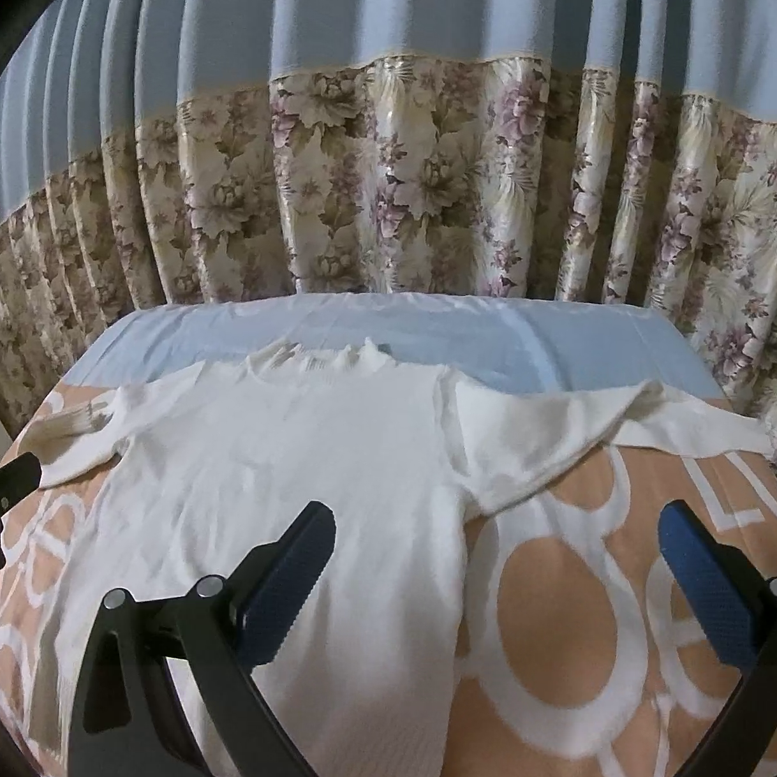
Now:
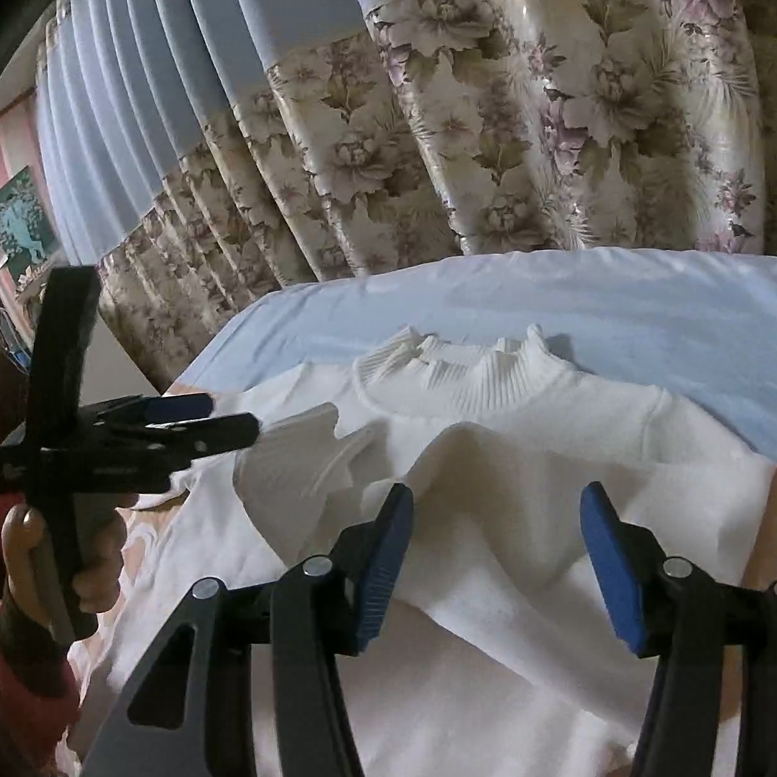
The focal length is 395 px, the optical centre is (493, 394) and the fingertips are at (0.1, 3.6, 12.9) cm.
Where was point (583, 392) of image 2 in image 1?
[401, 370]
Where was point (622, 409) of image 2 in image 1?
[423, 377]
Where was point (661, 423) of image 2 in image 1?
[446, 380]
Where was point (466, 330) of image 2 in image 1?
[322, 340]
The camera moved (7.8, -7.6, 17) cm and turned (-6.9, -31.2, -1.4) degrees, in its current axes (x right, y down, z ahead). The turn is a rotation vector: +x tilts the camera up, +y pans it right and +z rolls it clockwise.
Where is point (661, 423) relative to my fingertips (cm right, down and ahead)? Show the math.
In image 1: (446, 380)
Lens distortion: small
Corrected for the turn = (446, 380) rotated by (6.9, 31.2, 1.4) degrees = (674, 329)
Disparity in y = 329 - 423 = -94 px
Pixels from centre = 329 - 394 = -65 px
Depth = (focal length * move down - pixels from centre * move ahead) / disparity = (395 * (-7.6) - (-65) * 17) / (-94) = (-3002 - (-1105)) / (-94) = -1897 / (-94) = 20.2 cm
Right of the camera ~ 9.2 cm
Down from the camera ~ 1.6 cm
Offset = (right, down, depth) - fingertips = (9.2, 1.6, 20.2) - (0.1, 3.6, 12.9) = (9.1, -2.0, 7.3) cm
If I closed now, would that point be between the fingertips? no
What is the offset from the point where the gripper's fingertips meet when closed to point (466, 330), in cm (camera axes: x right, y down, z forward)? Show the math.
In image 1: (322, 340)
Lens distortion: too large to triangulate
Depth by eye ~ 33.5 cm
Right of the camera = (x - centre x) * depth / focal length = (466 - 493) * 33.5 / 395 = -2.3 cm
Down from the camera = (y - centre y) * depth / focal length = (330 - 394) * 33.5 / 395 = -5.4 cm
Offset = (right, down, depth) - fingertips = (-2.3, -5.4, 33.5) - (0.1, 3.6, 12.9) = (-2.4, -9.0, 20.6) cm
If I closed now, would that point be between the fingertips? no
